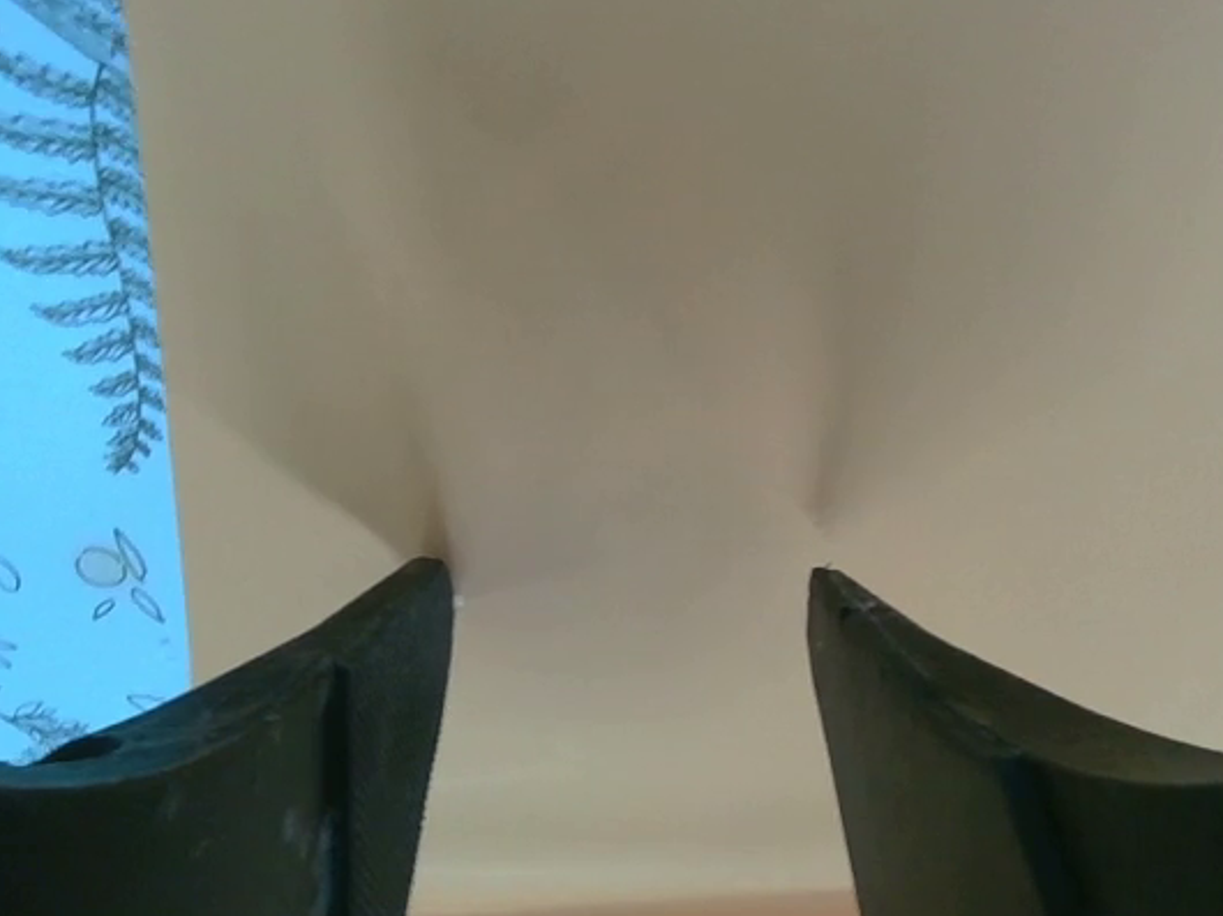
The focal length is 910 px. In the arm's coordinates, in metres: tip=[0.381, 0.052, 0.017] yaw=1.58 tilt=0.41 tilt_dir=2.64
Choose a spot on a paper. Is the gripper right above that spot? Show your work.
Paper: at (656, 264)
Where the gripper would land: (618, 556)
Gap right in the image ~ 0.005 m
Gap up in the image ~ 0.052 m
Image right, in the arm's axes = (cos(yaw), sin(yaw)) = (cos(1.58), sin(1.58)) = (-0.009, 1.000)
Image up, in the arm's axes = (-sin(yaw), cos(yaw)) = (-1.000, -0.009)
Move = gap right * image right + gap up * image up = 0.005 * (-0.009, 1.000) + 0.052 * (-1.000, -0.009) = (-0.052, 0.005) m
Goal = tip + move = (0.381, 0.052) + (-0.052, 0.005) = (0.329, 0.057) m
Distance to move = sqrt((-0.052)**2 + 0.005**2) = 0.052 m
Lined up (within 0.02 m)? 0.052 >= 0.02, so no
